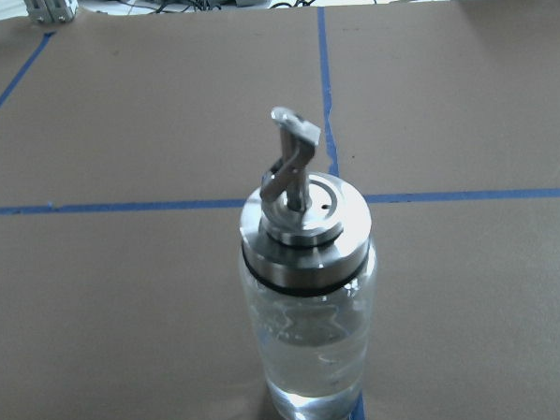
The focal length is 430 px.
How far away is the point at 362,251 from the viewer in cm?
16.2

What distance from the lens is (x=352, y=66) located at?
1.790 ft

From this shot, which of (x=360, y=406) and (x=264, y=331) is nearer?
(x=264, y=331)

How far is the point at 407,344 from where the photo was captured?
0.990ft

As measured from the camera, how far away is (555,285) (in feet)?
1.065

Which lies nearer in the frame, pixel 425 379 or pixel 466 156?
pixel 425 379

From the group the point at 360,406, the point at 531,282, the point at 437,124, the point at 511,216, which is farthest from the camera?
the point at 437,124

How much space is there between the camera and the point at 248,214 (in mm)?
168

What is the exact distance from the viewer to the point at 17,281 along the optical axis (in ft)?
1.170

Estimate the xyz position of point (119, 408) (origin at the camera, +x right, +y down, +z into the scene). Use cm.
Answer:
(-10.4, 12.9, 28.4)

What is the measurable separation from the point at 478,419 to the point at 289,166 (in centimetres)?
22.4

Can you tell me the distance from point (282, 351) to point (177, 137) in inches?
12.89

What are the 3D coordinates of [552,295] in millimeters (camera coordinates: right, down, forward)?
(204, 64, 320)

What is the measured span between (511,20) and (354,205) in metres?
0.591

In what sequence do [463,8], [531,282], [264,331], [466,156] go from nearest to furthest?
1. [264,331]
2. [531,282]
3. [466,156]
4. [463,8]

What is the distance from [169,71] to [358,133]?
267 millimetres

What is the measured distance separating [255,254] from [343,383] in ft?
0.358

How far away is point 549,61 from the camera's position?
0.530 meters

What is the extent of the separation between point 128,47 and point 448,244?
503 mm

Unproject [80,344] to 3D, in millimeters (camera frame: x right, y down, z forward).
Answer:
(-144, 97, 315)

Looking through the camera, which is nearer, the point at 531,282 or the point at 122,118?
the point at 531,282

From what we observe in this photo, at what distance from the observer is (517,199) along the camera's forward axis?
1.259 ft

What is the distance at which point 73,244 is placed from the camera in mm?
379
